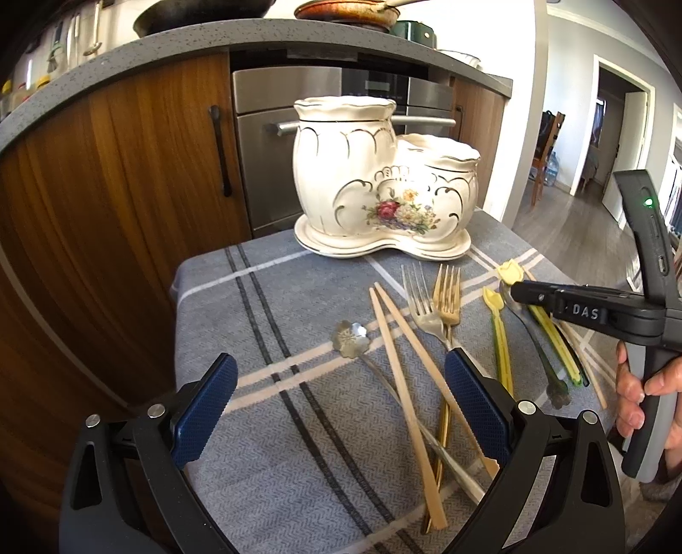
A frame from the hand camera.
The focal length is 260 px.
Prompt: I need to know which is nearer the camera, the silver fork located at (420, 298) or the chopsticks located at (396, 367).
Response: the chopsticks

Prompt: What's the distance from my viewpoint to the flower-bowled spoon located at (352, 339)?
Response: 19.2 centimeters

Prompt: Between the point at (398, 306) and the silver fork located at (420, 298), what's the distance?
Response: 2.3 centimeters

